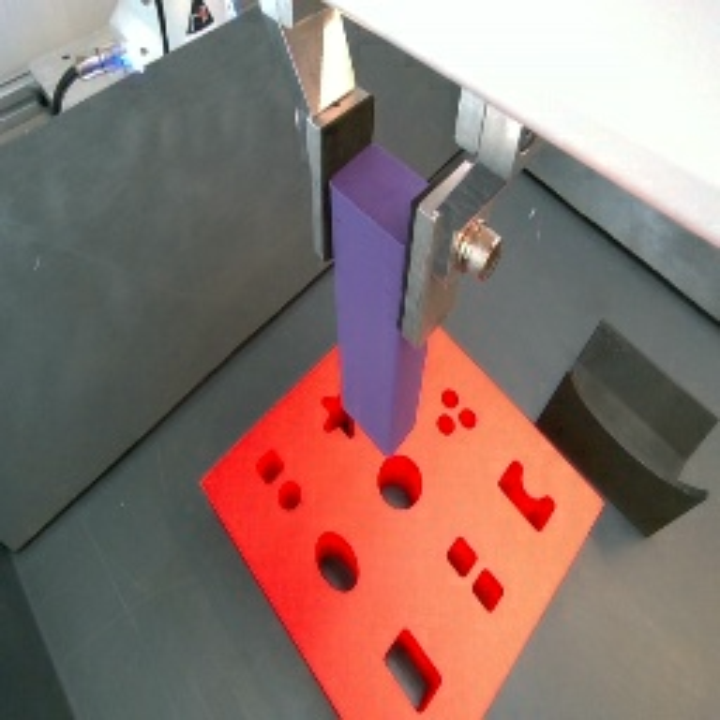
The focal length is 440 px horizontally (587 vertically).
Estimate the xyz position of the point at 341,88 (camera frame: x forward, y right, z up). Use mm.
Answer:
(138, -3, 65)

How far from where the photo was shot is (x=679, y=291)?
0.51m

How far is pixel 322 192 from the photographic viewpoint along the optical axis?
0.14 metres

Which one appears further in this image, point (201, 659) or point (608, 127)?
point (201, 659)

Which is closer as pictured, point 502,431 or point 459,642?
point 459,642

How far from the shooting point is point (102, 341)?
384mm

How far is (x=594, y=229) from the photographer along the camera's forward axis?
550 millimetres

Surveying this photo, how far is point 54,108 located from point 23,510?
44.1 cm

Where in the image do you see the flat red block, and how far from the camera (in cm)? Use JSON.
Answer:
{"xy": [392, 606], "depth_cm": 31.3}

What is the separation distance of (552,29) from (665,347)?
1.704 ft

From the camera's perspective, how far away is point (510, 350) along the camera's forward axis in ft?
1.54

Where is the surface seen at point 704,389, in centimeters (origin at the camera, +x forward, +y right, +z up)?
(45.6, 36.9, -2.1)

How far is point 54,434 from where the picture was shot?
36.9 cm

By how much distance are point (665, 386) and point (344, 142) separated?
16.58 inches

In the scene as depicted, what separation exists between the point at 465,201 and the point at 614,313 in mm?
464

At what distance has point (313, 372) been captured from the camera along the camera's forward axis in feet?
1.28

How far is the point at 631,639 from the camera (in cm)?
35.5

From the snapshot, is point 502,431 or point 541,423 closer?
point 502,431
